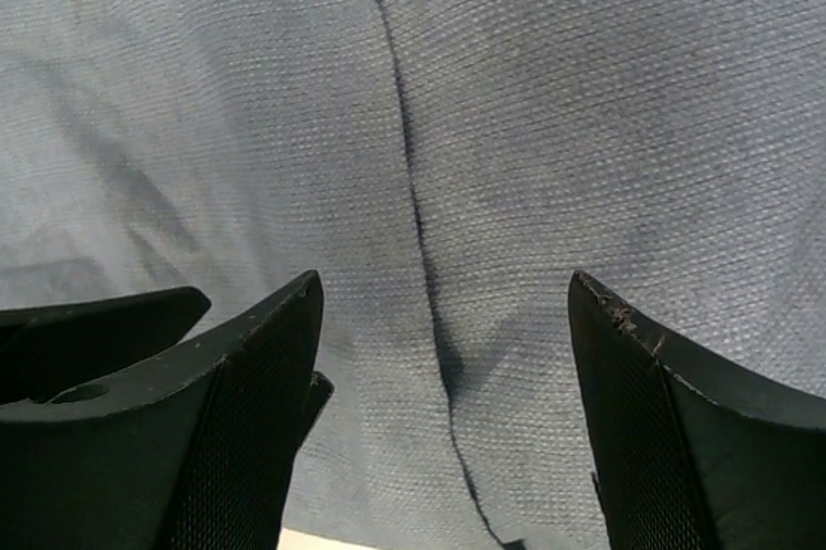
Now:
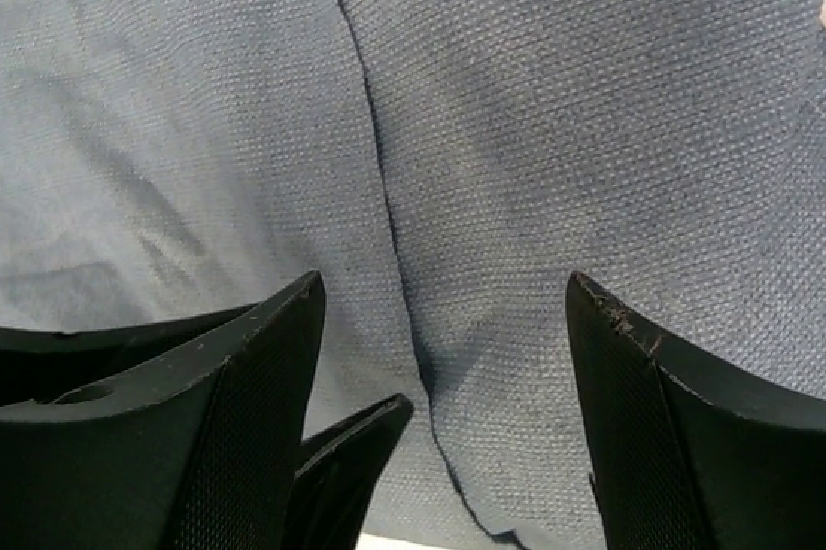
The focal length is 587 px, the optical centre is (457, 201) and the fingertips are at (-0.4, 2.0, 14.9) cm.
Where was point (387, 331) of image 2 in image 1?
[408, 328]
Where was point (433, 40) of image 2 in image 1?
[474, 32]
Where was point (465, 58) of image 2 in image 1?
[508, 51]
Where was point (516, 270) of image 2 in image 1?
[547, 267]
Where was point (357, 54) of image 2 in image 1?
[388, 44]
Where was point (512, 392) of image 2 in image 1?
[540, 392]
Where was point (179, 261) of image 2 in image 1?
[171, 258]
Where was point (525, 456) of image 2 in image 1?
[550, 459]
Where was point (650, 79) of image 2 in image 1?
[695, 78]
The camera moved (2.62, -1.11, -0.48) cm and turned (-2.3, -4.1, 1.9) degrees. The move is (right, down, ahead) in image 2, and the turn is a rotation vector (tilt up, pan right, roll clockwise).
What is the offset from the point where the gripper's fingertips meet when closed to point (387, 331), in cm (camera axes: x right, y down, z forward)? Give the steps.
In image 1: (408, 328)
Lens distortion: small
Without the rotation = (408, 328) rotated by (2.3, 4.1, -1.9) degrees = (454, 304)
Parallax in x = 454 − 387 = 67 px
Pixels from centre = 454 − 457 = -3 px
Depth = (focal length × move right − pixels from centre × move ahead) ÷ parallax = (587 × 2.62 − (-3) × (-0.48)) ÷ 67 = (1537.94 − 1.44) ÷ 67 = 1536.5 ÷ 67 = 22.9 cm
Right of the camera = (x − centre x) × depth ÷ focal length = (387 − 457) × 22.9 ÷ 587 = -2.7 cm
Down from the camera = (y − centre y) × depth ÷ focal length = (331 − 201) × 22.9 ÷ 587 = 5.1 cm
From the fingertips = (right, down, depth) − fingertips = (-2.7, 5.1, 22.9) − (-0.4, 2.0, 14.9) = (-2.3, 3.1, 8.0) cm
If I closed now, would that point be between the fingertips? no
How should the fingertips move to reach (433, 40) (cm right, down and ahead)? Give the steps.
In image 1: (474, 32)
Lens distortion: small
Without the rotation = (474, 32) rotated by (2.3, 4.1, -1.9) degrees = (511, 4)
Parallax in x = 511 − 433 = 78 px
Pixels from centre = 511 − 457 = 54 px
Depth = (focal length × move right − pixels from centre × move ahead) ÷ parallax = (587 × 2.62 − 54 × (-0.48)) ÷ 78 = (1537.94 − (-25.92)) ÷ 78 = 1563.86 ÷ 78 = 20.0 cm
Right of the camera = (x − centre x) × depth ÷ focal length = (433 − 457) × 20.0 ÷ 587 = -0.8 cm
Down from the camera = (y − centre y) × depth ÷ focal length = (40 − 201) × 20.0 ÷ 587 = -5.5 cm
From the fingertips = (right, down, depth) − fingertips = (-0.8, -5.5, 20.0) − (-0.4, 2.0, 14.9) = (-0.4, -7.5, 5.1) cm
If I closed now, would that point be between the fingertips? no
